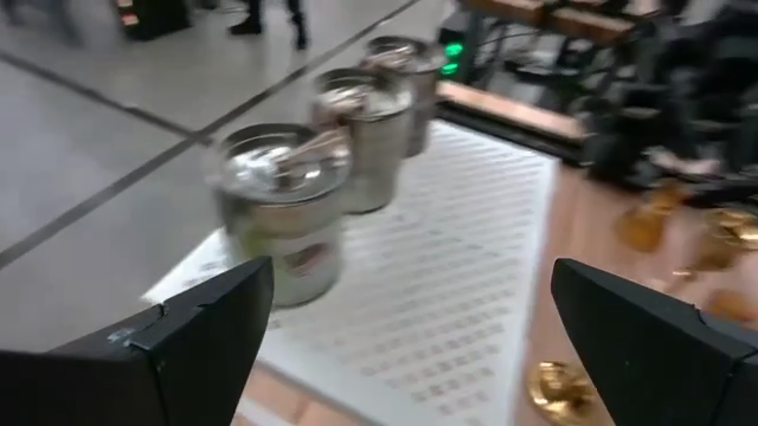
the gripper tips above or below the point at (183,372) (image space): above
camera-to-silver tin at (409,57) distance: 336 millimetres
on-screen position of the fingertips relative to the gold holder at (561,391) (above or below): above
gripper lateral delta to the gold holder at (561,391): 179 millimetres right
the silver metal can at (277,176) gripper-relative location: 68 millimetres left, 4 millimetres up and 109 millimetres forward
